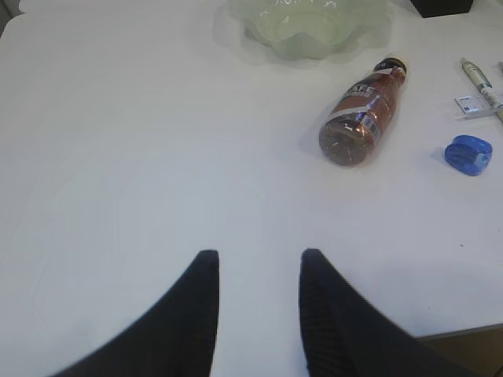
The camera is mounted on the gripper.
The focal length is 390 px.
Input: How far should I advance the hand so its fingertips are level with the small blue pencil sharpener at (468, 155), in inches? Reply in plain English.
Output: For the fingertips to be even with the small blue pencil sharpener at (468, 155), the arm must advance 10.7 in.
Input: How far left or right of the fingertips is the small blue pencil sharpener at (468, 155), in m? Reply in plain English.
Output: The TCP must translate sideways to align with the small blue pencil sharpener at (468, 155), by 0.212 m to the right.
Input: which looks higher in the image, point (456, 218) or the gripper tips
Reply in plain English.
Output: Point (456, 218) is higher in the image.
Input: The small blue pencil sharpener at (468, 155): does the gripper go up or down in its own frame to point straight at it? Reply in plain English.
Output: For pointing at the small blue pencil sharpener at (468, 155), the required vertical shift in gripper coordinates is down.
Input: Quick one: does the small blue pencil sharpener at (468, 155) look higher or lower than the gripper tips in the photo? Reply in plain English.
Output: In the photo, the small blue pencil sharpener at (468, 155) appears higher than the gripper tips.
